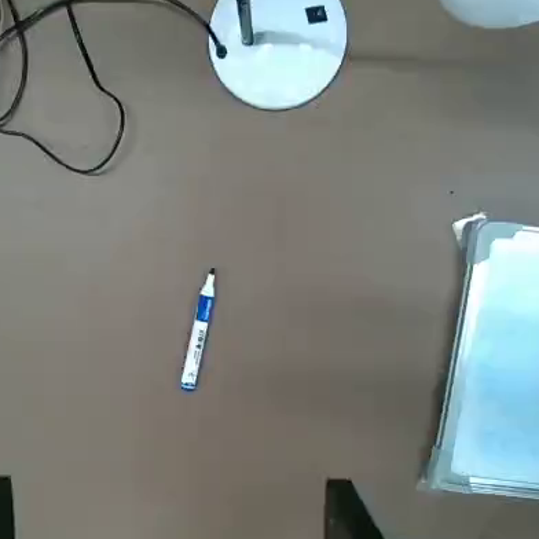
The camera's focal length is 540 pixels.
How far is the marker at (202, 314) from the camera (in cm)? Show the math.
Real size ≈ 13.1 cm
Edges: (187, 389), (212, 270)
Size in pixels = √((212 − 187)² + (389 − 270)²) = 122 px
Depth = focal length × real size ÷ size in pixels = 540 × 13.1 ÷ 122 = 58.0 cm
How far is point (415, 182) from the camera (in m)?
0.560
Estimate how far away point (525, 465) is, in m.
0.585
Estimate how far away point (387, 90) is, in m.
0.549
